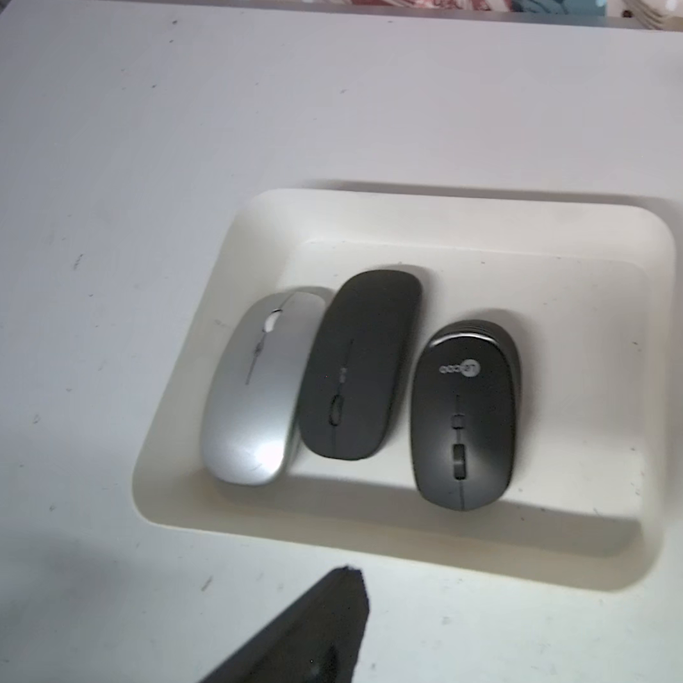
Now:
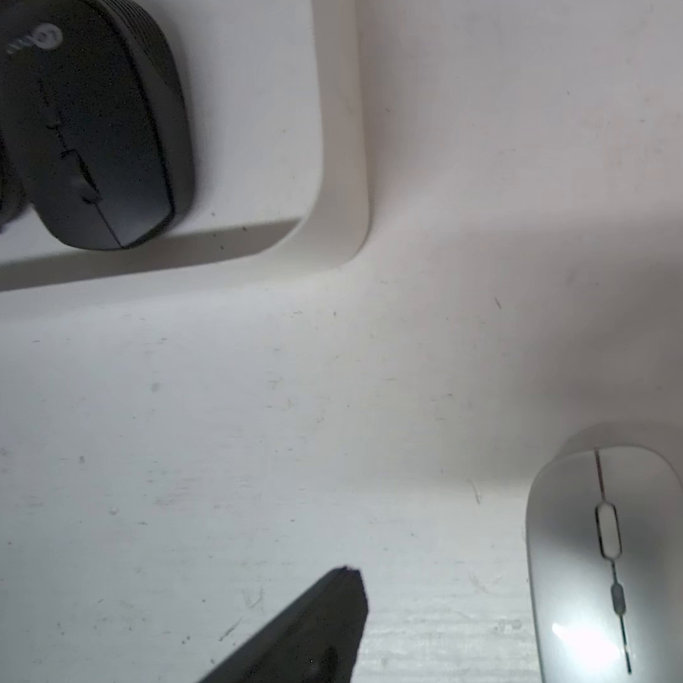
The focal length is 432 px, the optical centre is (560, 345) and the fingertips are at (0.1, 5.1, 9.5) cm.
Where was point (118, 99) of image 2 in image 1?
[498, 416]
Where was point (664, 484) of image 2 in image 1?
out of view
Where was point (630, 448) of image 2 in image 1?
out of view
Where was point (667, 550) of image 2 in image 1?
out of view
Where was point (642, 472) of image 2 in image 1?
out of view
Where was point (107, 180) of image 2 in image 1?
[475, 468]
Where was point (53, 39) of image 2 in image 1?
[473, 370]
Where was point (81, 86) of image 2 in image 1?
[480, 404]
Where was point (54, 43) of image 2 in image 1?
[473, 373]
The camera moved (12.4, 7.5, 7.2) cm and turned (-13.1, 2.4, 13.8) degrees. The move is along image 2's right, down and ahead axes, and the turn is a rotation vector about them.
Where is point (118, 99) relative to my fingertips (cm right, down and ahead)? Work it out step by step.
In image 1: (498, 416)
Lens distortion: small
With the camera's turn undone = (498, 416) rotated by (13.1, -2.4, -13.8) degrees = (487, 332)
Parallax in x = 487 - 118 = 369 px
Pixels from centre = 487 - 560 = -73 px
Depth = (focal length × move right - pixels from centre × move ahead) / parallax = (432 × 12.4 - (-73) × 7.2) / 369 = (5356.8 - (-525.6)) / 369 = 5882.4 / 369 = 15.9 cm
Right of the camera ≈ -16.4 cm
Down from the camera ≈ -8.4 cm
Offset = (right, down, depth) - fingertips = (-16.4, -8.4, 15.9) - (0.1, 5.1, 9.5) = (-16.5, -13.5, 6.4) cm
Would closing now pinch that exact spot? no
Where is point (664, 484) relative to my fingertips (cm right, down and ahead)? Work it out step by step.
In image 1: out of view, so can't triangulate
Estimated depth ≈ 14.2 cm
Right of the camera ≈ 3.4 cm
Down from the camera ≈ 4.3 cm
Offset = (right, down, depth) - fingertips = (3.4, 4.3, 14.2) - (0.1, 5.1, 9.5) = (3.3, -0.8, 4.7) cm
Would closing now pinch that exact spot? no
